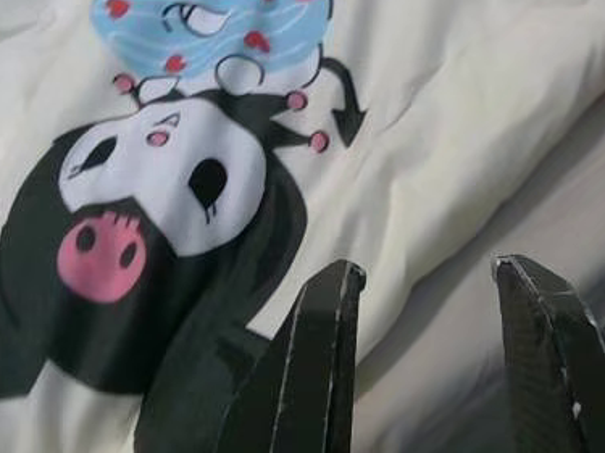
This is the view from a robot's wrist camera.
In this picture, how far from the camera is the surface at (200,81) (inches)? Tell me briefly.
Looks like 12.9 in.
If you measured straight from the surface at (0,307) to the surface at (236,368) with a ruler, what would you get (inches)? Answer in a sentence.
That's roughly 4.0 in.
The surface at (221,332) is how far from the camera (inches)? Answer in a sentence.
The camera is 11.1 in from the surface at (221,332).
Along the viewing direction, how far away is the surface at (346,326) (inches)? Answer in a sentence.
The surface at (346,326) sits about 3.5 in away.
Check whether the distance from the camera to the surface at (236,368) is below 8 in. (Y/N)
N
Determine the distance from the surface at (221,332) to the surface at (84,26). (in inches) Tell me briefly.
About 7.6 in, straight-line.
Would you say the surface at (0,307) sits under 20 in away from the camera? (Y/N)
Y
